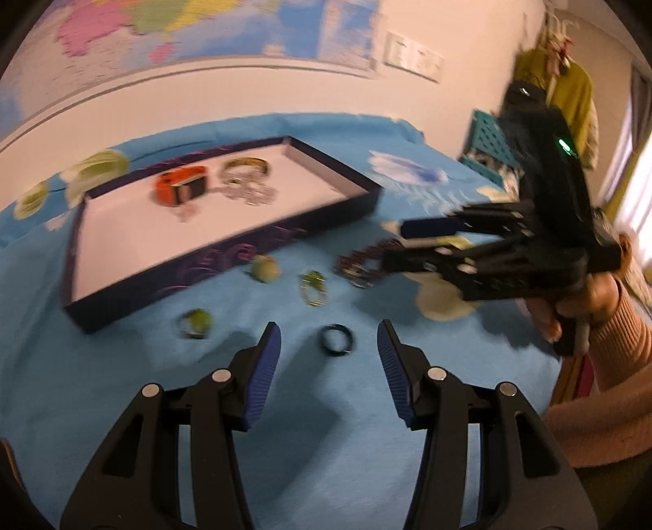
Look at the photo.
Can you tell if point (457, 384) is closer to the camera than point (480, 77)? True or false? True
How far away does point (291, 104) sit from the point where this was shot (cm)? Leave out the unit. 40
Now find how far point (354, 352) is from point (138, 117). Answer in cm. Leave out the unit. 42
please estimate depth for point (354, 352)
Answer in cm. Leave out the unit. 15
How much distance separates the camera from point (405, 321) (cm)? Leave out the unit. 17
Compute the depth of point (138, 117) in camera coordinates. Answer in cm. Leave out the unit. 24
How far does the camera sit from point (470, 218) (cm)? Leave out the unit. 19
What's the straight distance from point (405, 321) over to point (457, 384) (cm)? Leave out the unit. 10
